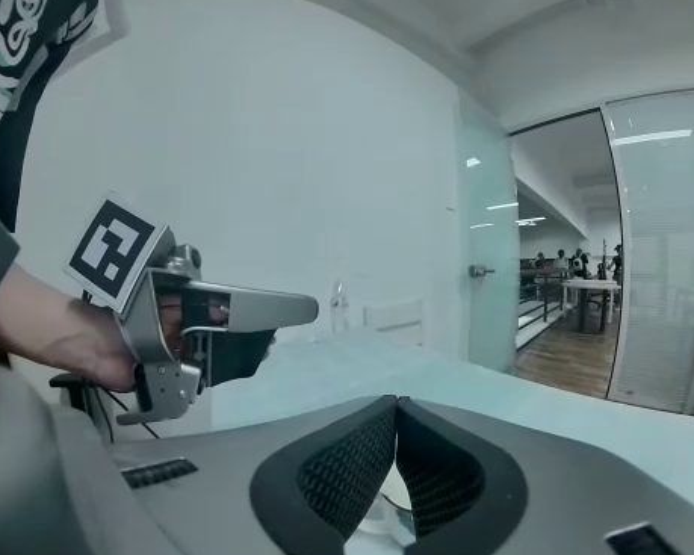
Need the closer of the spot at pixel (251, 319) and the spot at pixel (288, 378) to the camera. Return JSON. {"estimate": "spot at pixel (251, 319)"}
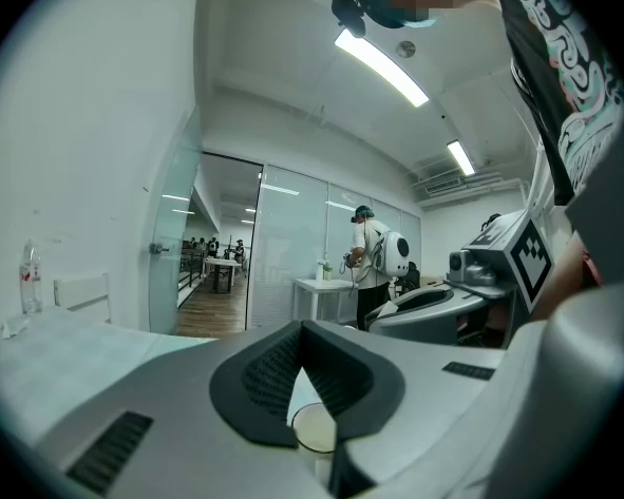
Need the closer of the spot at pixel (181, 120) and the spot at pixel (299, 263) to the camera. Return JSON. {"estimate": "spot at pixel (181, 120)"}
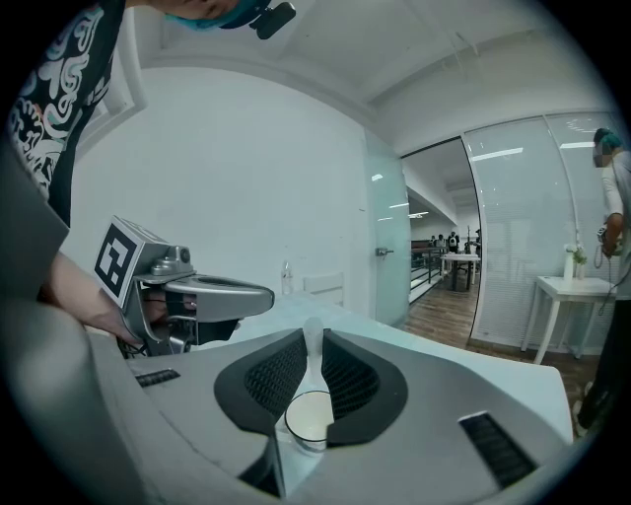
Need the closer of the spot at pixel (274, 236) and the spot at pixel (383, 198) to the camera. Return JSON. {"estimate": "spot at pixel (274, 236)"}
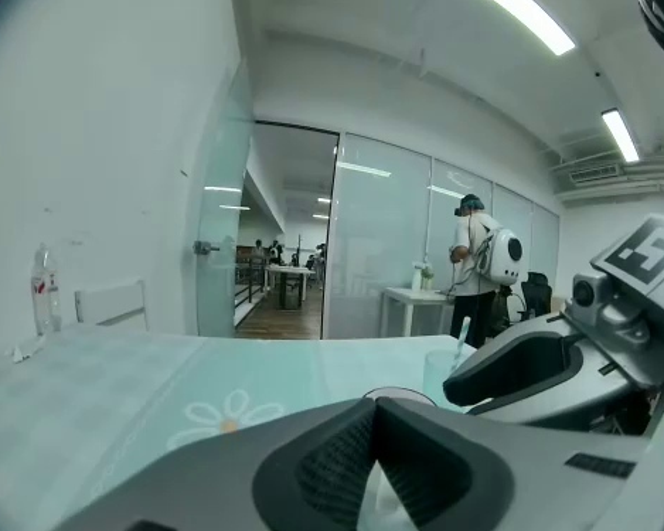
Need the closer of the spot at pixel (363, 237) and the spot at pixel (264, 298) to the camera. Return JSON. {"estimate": "spot at pixel (363, 237)"}
